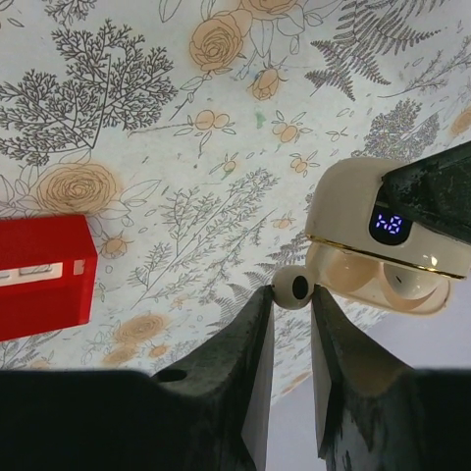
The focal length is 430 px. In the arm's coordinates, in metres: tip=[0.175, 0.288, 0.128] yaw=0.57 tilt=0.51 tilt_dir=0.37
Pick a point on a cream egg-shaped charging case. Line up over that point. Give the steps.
Cream egg-shaped charging case: pixel (372, 250)
Spot straight below the gripper: (173, 97)
Gap right in the picture ≈ 0.023 m
Gap up in the picture ≈ 0.026 m, after correcting for the viewing angle (in raw pixels, the point is below the landing spot)
Picture right, in the arm's axes = (cos(yaw), sin(yaw)) = (cos(0.57), sin(0.57)) = (0.842, 0.540)
Picture up, in the arm's axes = (-sin(yaw), cos(yaw)) = (-0.540, 0.842)
Move = gap right × picture right + gap up × picture up = 0.023 × (0.842, 0.540) + 0.026 × (-0.540, 0.842) = (0.005, 0.034) m
Target = tip + move = (0.175, 0.288) + (0.005, 0.034) = (0.180, 0.322) m
Length of the move = √(0.005² + 0.034²) = 0.034 m
Lined up before the move (within 0.02 m)? 0.034 ≥ 0.02, so no
